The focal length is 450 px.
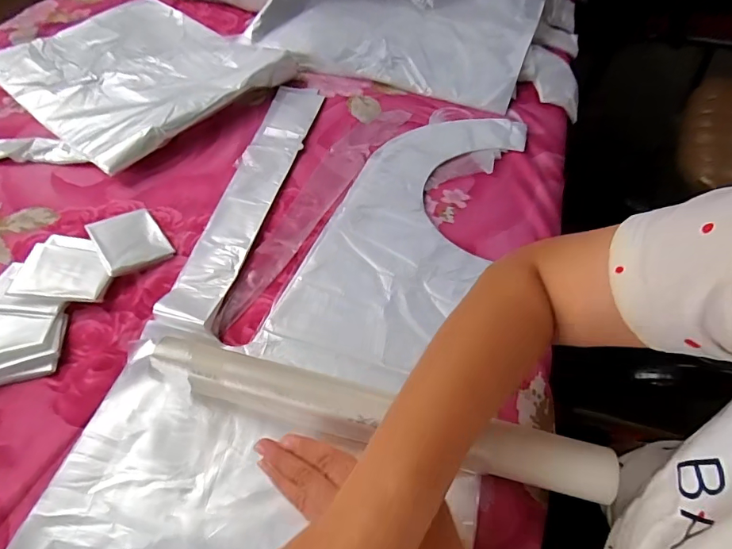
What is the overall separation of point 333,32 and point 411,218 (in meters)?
0.361

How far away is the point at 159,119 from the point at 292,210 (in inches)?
8.10

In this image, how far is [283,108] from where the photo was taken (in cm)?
61.1

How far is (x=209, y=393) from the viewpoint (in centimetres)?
35.4

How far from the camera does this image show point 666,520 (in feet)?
0.749

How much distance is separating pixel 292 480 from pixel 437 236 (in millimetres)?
283

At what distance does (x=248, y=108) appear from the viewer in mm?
617

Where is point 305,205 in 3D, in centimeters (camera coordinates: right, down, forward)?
(-6.9, -7.9, 51.4)

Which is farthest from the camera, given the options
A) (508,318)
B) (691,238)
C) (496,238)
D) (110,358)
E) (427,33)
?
(427,33)

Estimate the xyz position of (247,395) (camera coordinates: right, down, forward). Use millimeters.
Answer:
(-93, 96, 353)

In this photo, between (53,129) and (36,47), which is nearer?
(53,129)

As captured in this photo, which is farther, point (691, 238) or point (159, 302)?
point (159, 302)

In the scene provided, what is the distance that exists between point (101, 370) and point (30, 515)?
113 millimetres

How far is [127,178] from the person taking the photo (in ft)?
1.738

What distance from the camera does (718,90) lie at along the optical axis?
0.978 meters

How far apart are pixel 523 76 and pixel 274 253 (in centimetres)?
47.6

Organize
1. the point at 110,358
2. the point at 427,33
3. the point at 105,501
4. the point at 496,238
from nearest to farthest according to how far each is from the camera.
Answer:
the point at 105,501 → the point at 110,358 → the point at 496,238 → the point at 427,33

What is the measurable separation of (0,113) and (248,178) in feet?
1.258

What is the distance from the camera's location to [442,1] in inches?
28.99

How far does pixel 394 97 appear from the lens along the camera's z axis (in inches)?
25.20

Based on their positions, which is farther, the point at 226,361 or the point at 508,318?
the point at 226,361

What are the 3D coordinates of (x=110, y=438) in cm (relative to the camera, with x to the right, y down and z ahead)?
(-20.1, 12.9, 35.2)

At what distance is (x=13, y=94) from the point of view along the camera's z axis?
0.625m
